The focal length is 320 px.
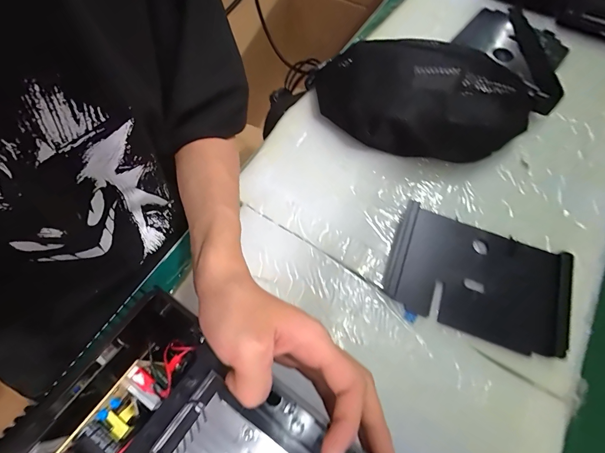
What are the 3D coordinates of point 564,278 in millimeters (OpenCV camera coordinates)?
(286, 57, 350)

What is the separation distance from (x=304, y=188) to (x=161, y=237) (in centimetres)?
17.6

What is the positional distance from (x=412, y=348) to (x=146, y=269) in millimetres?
291

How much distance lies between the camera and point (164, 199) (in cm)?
34.0

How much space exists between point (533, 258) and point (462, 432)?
20.2cm

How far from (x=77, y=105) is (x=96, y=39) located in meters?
0.044

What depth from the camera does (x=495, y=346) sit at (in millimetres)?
328

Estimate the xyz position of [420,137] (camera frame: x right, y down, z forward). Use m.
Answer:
(0.144, -0.108, 0.390)

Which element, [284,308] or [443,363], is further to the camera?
[443,363]

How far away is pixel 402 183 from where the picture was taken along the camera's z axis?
1.341ft

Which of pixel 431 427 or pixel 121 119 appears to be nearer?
pixel 121 119

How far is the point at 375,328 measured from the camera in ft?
1.088

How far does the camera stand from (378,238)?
375 mm

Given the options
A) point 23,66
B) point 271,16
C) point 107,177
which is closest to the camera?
point 23,66

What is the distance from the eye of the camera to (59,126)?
0.213 metres

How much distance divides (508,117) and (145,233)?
0.463 metres

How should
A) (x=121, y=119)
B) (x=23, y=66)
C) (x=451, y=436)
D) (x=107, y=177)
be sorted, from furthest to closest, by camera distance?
(x=451, y=436)
(x=107, y=177)
(x=121, y=119)
(x=23, y=66)

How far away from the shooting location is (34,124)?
20.2cm

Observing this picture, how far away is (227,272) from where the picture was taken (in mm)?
212

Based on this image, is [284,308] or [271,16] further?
[271,16]

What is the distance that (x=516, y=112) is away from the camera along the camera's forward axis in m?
0.423

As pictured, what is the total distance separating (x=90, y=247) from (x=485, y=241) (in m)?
0.408

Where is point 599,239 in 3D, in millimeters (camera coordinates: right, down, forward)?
(339, 15, 368)
